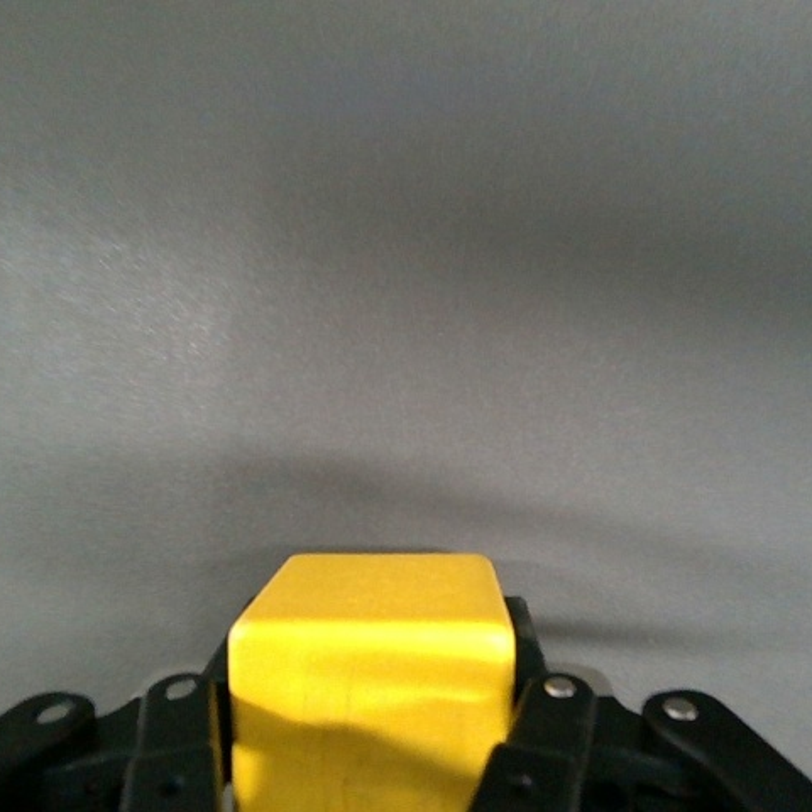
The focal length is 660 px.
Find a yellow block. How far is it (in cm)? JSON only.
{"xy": [374, 660], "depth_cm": 11.3}
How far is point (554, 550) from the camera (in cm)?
18.1
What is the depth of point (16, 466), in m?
0.185
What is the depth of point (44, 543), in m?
0.184
